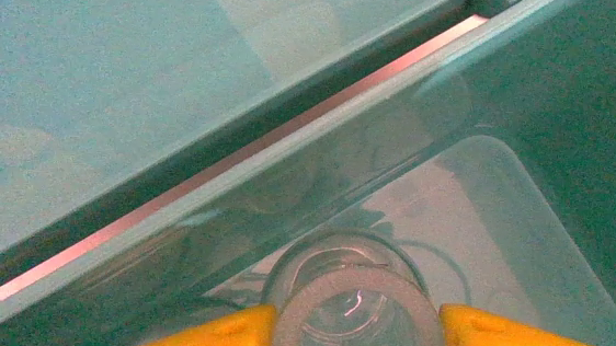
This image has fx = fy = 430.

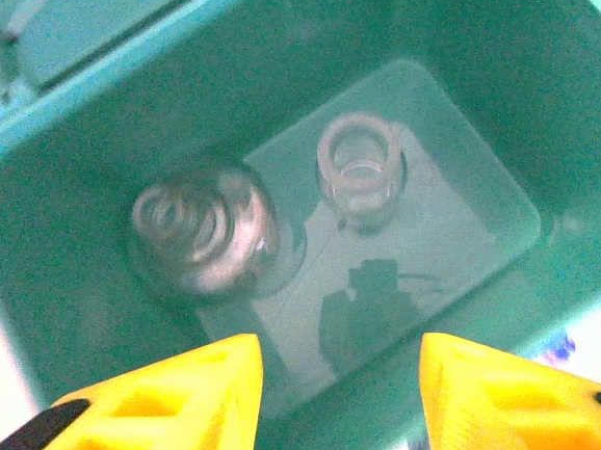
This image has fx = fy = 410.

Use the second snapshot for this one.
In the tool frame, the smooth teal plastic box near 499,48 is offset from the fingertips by 7.3 centimetres right, 5.6 centimetres up and 12.7 centimetres forward.
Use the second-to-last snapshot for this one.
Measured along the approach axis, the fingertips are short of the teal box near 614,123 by 5.5 centimetres.
